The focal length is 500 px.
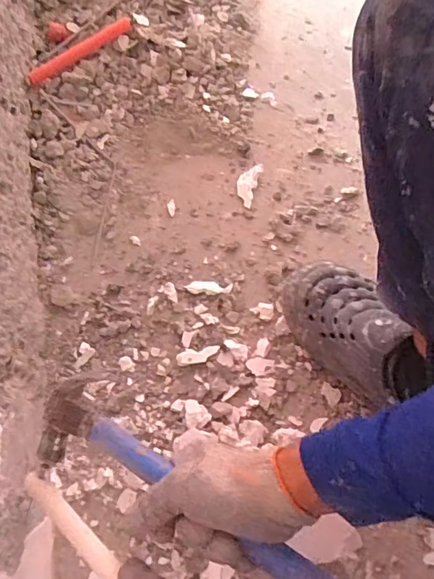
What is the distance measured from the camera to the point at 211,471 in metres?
0.395

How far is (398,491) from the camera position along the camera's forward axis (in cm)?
34.3

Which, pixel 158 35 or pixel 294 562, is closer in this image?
pixel 294 562

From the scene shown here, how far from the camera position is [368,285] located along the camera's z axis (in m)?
0.639

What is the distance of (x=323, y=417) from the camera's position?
2.089 ft

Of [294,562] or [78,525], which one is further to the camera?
[78,525]

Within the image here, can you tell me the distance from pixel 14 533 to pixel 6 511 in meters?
0.023

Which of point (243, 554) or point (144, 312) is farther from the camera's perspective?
point (144, 312)

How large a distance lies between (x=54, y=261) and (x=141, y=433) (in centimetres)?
27.6

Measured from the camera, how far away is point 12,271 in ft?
1.986

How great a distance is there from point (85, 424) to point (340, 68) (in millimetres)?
701

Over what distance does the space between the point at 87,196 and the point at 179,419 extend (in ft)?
1.169

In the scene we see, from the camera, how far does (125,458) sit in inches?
17.63

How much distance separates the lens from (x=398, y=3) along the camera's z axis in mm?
323

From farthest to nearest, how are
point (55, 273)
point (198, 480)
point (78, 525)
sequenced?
point (55, 273) → point (78, 525) → point (198, 480)

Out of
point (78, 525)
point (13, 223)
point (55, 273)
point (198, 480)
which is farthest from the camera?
point (55, 273)

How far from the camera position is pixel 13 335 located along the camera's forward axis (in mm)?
588

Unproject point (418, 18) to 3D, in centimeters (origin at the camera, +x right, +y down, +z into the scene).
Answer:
(12.6, -17.0, 31.8)

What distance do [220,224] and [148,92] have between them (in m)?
0.266

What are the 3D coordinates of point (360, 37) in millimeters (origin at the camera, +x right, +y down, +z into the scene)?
(105, -186, 372)

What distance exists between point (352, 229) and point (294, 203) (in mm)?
91

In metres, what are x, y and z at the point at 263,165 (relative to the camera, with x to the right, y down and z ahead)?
(0.071, -0.192, 0.775)

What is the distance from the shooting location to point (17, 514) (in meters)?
0.501
